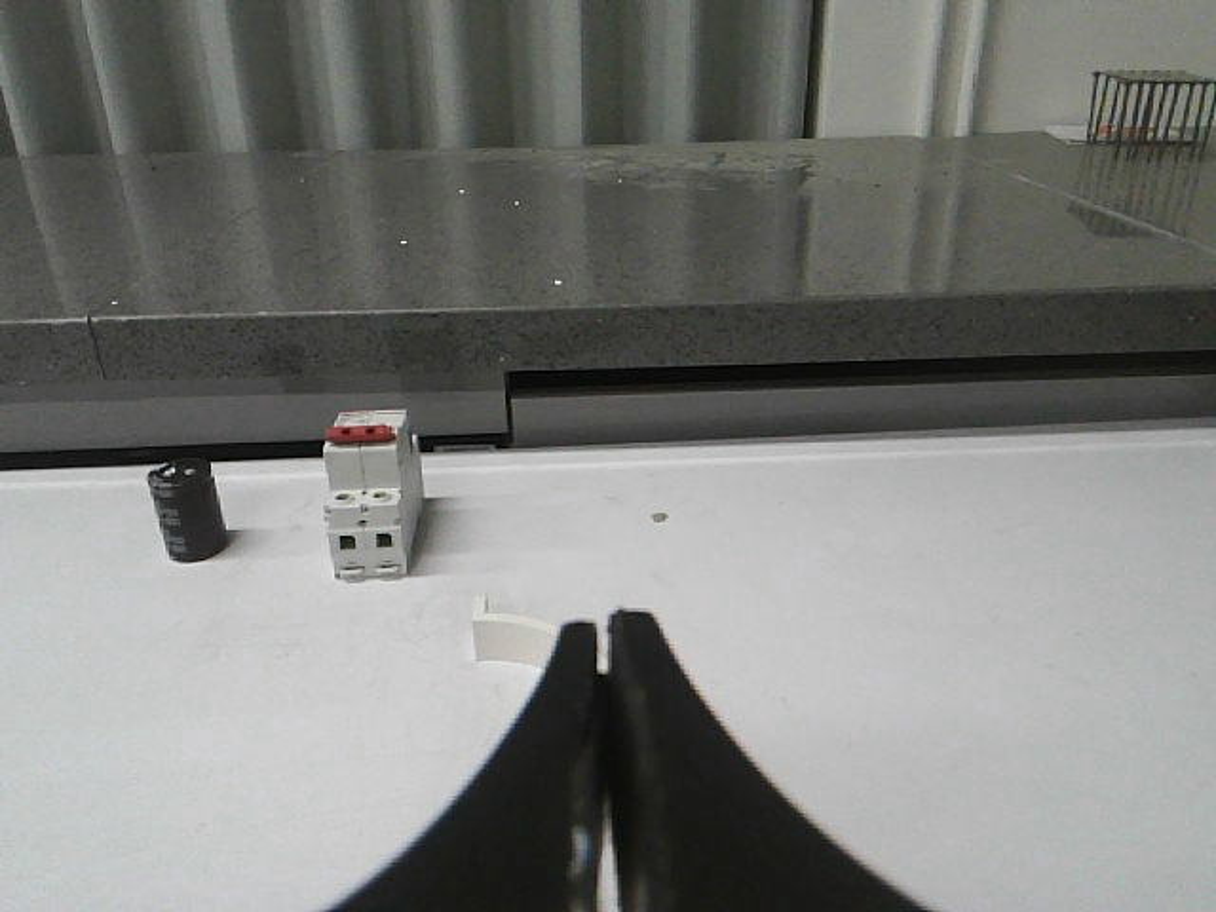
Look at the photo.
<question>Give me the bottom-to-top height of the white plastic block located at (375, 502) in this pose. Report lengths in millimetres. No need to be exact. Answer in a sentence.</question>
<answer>It stands 64 mm high.</answer>
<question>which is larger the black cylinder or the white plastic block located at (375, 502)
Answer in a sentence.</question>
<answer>It's the white plastic block.</answer>
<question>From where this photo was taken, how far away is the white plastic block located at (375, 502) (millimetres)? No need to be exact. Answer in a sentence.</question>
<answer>It's 452 mm away.</answer>
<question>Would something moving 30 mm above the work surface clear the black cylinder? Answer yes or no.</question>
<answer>No.</answer>
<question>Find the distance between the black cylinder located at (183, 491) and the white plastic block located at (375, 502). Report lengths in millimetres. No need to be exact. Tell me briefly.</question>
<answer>Roughly 97 mm.</answer>
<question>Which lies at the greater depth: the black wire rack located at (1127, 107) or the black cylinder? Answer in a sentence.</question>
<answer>I'd go with the black wire rack.</answer>
